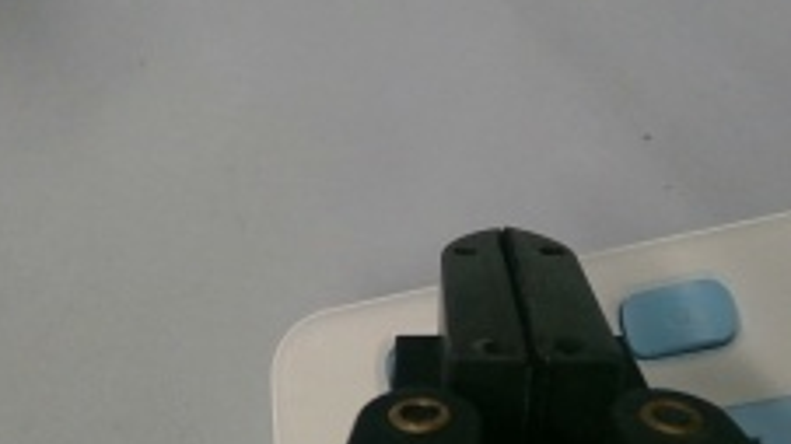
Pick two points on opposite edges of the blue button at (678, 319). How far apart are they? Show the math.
True size ≈ 1.2 cm
Edge pixels: (673, 285), (684, 354)
Apparent size = √((684 - 673)² + (354 - 285)²) = 70 px
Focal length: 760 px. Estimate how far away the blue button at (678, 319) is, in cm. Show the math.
Depth = focal length · true size / apparent size = 760 · 1.2 / 70 = 13.0 cm
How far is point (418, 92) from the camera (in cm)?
19.3
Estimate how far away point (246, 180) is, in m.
0.197
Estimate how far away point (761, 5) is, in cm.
17.9
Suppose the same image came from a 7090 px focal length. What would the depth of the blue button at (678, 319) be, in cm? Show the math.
Depth = focal length · true size / apparent size = 7090 · 1.2 / 70 = 121.5 cm
